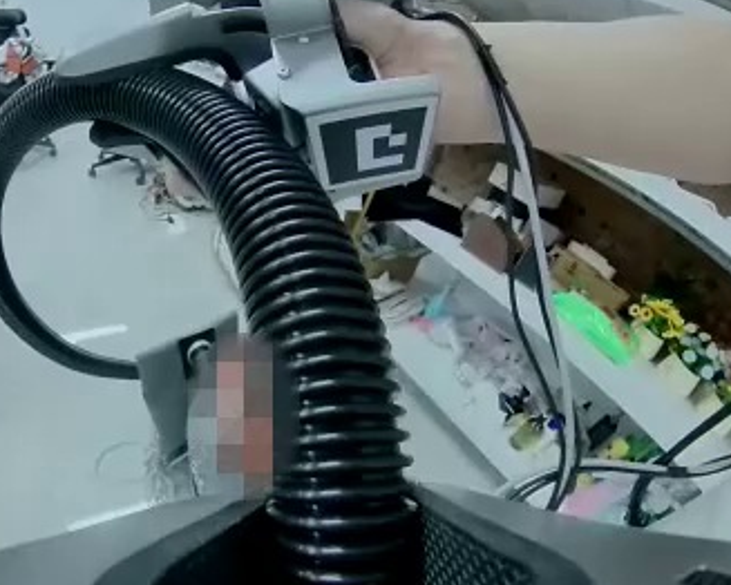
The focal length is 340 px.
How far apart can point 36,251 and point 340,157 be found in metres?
1.827

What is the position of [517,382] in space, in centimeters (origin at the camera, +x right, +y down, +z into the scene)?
(52.4, 30.2, 109.6)

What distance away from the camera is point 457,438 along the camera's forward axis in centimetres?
117.3

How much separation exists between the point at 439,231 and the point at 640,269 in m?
0.833

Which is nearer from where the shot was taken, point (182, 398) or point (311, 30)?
point (311, 30)

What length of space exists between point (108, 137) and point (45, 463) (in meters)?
0.947

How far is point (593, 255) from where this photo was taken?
1.154 meters

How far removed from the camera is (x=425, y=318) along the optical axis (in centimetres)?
140.0

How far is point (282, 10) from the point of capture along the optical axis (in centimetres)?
11.9

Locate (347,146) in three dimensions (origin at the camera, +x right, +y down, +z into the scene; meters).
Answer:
(-0.007, -0.063, 0.140)

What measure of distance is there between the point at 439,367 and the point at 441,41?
3.723 feet

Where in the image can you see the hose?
(320,490)

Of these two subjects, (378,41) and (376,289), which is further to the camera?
(376,289)

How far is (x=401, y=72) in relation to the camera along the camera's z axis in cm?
15.8

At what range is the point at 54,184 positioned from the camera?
1687 millimetres

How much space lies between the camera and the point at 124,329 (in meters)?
1.045

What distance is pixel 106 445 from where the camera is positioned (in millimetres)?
704

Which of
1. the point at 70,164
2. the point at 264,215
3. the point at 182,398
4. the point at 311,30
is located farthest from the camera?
the point at 70,164
